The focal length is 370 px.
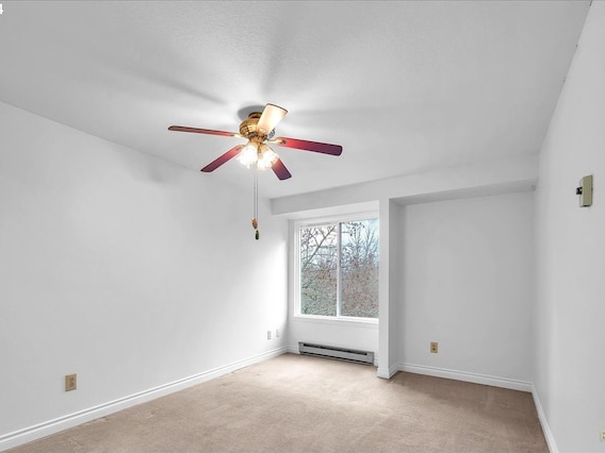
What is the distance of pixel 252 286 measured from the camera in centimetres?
470

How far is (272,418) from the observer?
116 inches

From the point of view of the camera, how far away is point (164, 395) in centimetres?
344

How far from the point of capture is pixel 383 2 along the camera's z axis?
5.03ft

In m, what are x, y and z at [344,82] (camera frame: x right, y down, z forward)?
(0.24, -0.83, 2.15)

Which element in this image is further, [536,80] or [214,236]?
[214,236]

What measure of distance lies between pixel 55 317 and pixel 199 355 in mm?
1540

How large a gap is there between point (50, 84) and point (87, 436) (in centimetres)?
239

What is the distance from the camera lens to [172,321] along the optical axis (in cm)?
359

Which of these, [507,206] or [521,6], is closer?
[521,6]

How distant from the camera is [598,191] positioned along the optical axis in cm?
144

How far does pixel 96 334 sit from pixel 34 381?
50 cm

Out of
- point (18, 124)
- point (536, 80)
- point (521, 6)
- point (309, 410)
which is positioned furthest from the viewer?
point (309, 410)

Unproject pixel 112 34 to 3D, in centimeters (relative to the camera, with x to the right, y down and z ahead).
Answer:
(-91, -92, 175)

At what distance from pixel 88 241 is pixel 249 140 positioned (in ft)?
5.21

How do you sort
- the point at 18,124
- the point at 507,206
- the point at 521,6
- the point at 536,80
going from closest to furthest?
the point at 521,6 → the point at 536,80 → the point at 18,124 → the point at 507,206

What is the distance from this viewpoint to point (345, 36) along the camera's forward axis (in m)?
1.75

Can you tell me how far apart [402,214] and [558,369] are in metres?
2.44

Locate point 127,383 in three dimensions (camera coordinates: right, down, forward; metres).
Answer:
(-1.51, 1.35, 3.15)

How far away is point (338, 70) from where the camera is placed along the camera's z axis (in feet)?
6.66

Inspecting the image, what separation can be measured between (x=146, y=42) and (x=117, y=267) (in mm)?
2016

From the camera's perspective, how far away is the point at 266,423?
2854 mm

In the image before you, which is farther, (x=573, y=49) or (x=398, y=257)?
(x=398, y=257)
